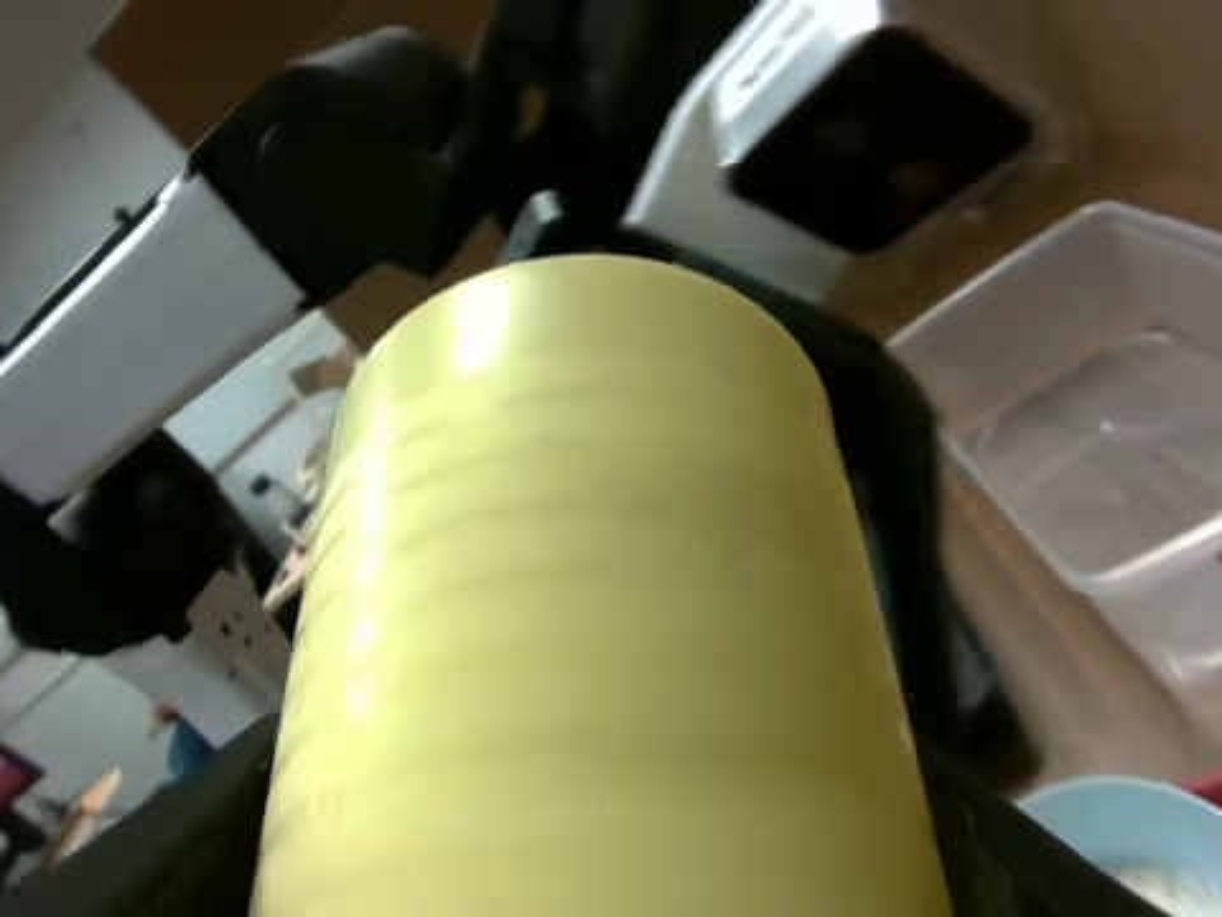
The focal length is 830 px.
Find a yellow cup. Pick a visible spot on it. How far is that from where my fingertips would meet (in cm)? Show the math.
Where the fingertips would meet: pixel (580, 760), depth: about 9.5 cm
Yellow cup: pixel (591, 587), depth: about 7.2 cm
Forward = object depth - fingertip depth = 7.2 - 9.5 = -2.3 cm
Right of the fingertips: about 0.1 cm
Down from the fingertips: about -2.3 cm
Total distance = sqrt(forward^2 + right^2 + down^2) = sqrt((-2.3)^2 + 0.1^2 + (-2.3)^2) = 3.3 cm
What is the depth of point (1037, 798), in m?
0.359
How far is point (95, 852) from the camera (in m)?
0.061
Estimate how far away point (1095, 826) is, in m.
0.354
